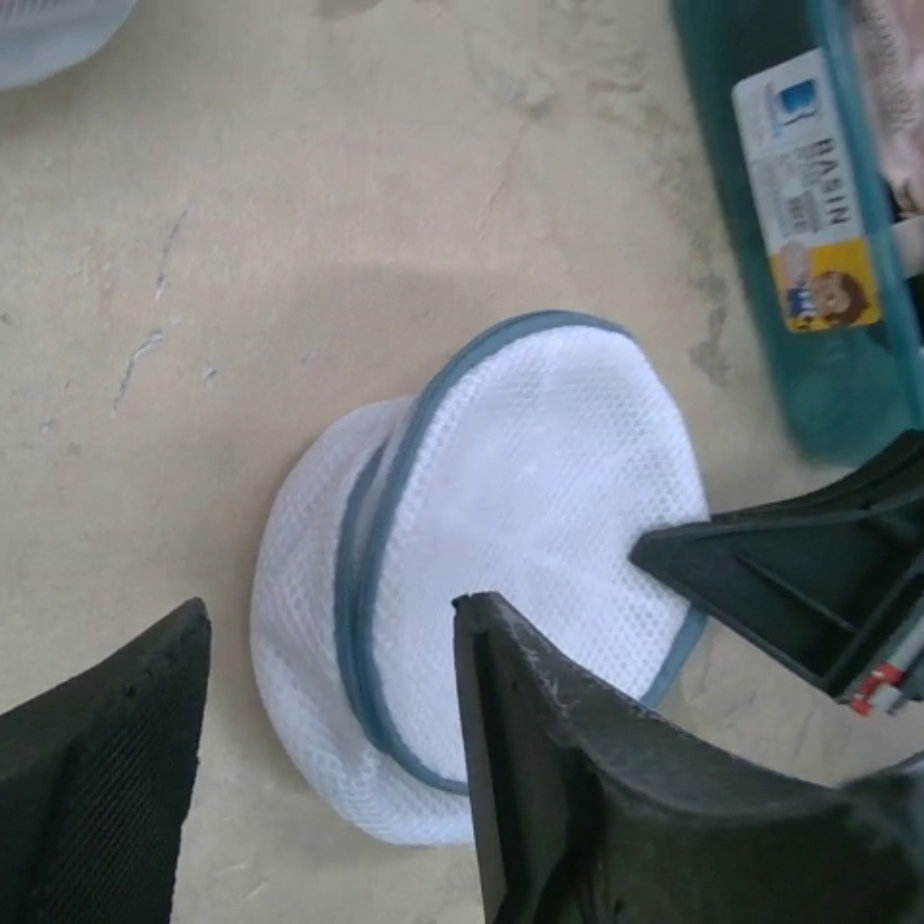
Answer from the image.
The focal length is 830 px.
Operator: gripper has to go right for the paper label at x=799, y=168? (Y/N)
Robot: Y
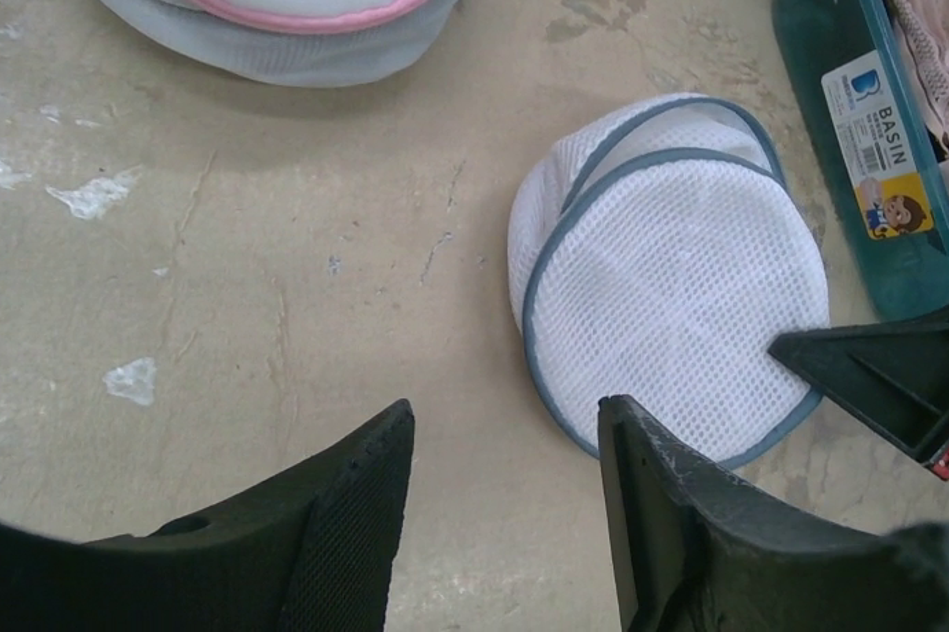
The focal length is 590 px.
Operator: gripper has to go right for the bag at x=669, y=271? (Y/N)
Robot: Y
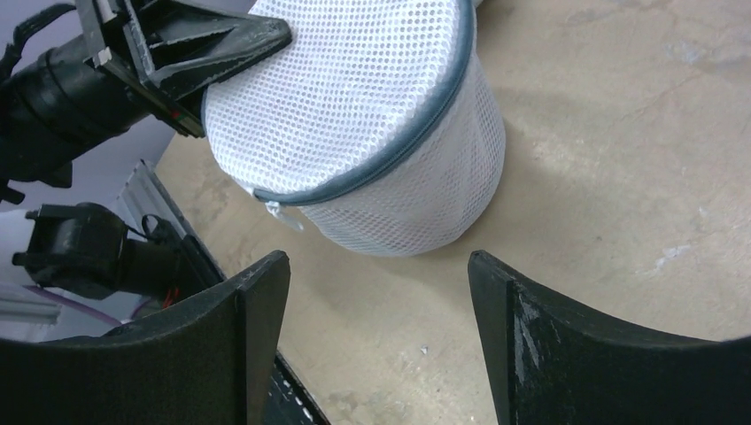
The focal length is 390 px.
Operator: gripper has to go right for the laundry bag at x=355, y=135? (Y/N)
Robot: N
